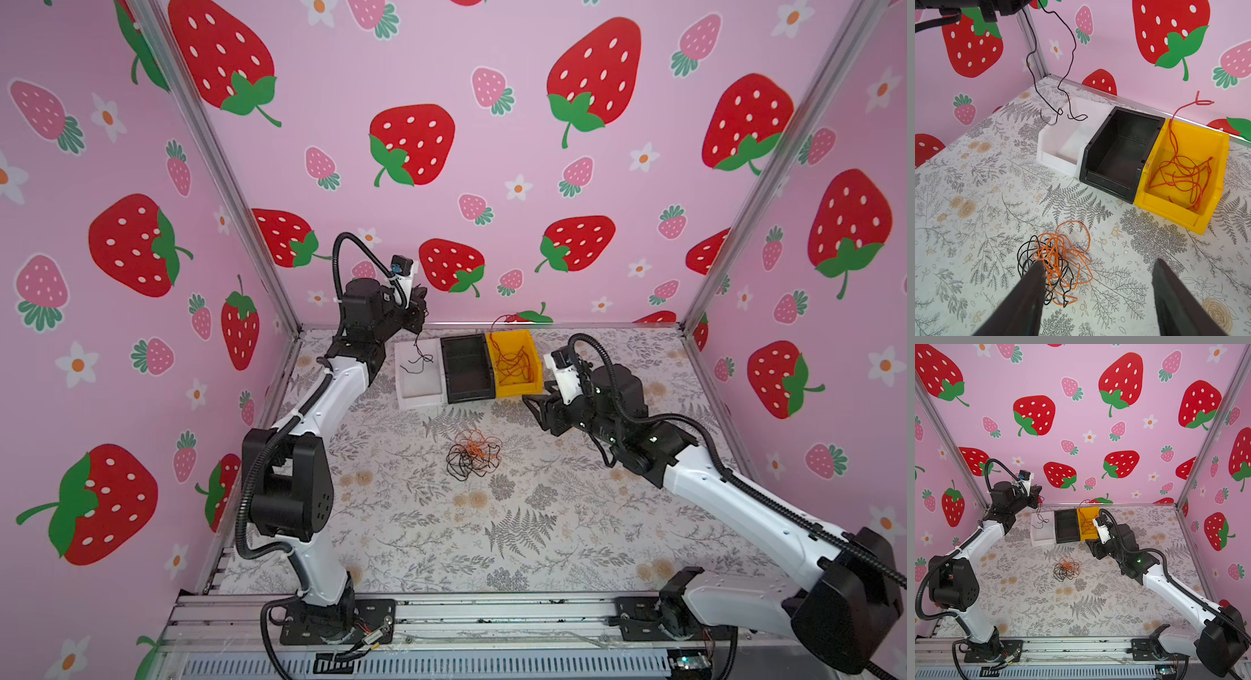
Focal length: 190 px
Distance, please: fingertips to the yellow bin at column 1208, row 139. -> About 36.5 cm
